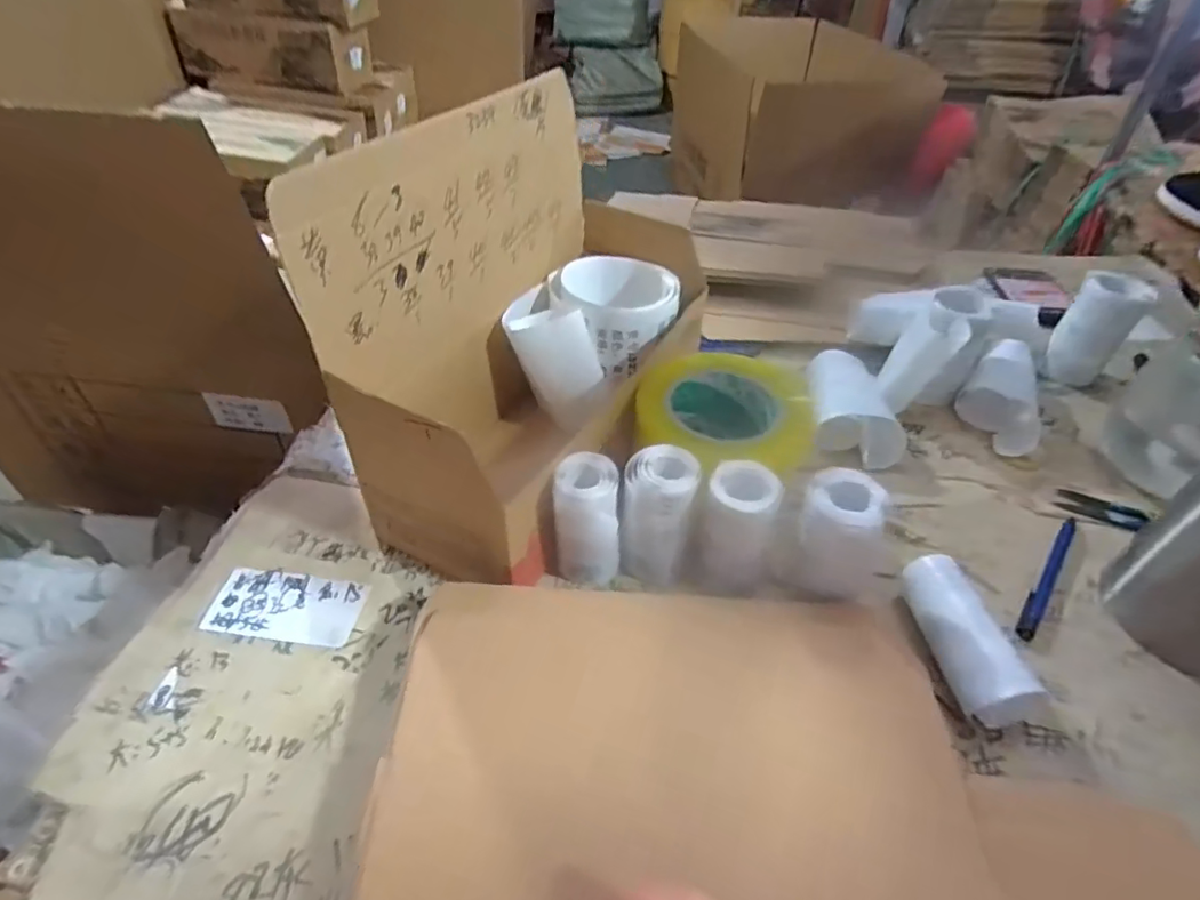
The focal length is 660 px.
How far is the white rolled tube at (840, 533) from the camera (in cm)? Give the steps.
Edge pixels: (840, 467), (841, 599)
Physical size across the view ~ 8.4 cm
Size in pixels = sqrt((841 - 840)**2 + (599 - 467)**2) = 132 px
Depth = focal length * physical size / size in pixels = 660 * 8.4 / 132 = 42.0 cm
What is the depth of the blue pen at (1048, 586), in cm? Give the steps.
Edge pixels: (1072, 518), (1021, 640)
Physical size across the view ~ 9.4 cm
Size in pixels = sqrt((1072 - 1021)**2 + (640 - 518)**2) = 132 px
Depth = focal length * physical size / size in pixels = 660 * 9.4 / 132 = 47.0 cm
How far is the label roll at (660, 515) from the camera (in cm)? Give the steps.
Edge pixels: (672, 445), (641, 583)
Physical size across the view ~ 9.4 cm
Size in pixels = sqrt((672 - 641)**2 + (583 - 445)**2) = 141 px
Depth = focal length * physical size / size in pixels = 660 * 9.4 / 141 = 44.0 cm
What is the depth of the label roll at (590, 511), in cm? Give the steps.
Edge pixels: (587, 451), (587, 586)
Physical size across the view ~ 8.9 cm
Size in pixels = 586 - 451 = 135 px
Depth = focal length * physical size / size in pixels = 660 * 8.9 / 135 = 43.5 cm
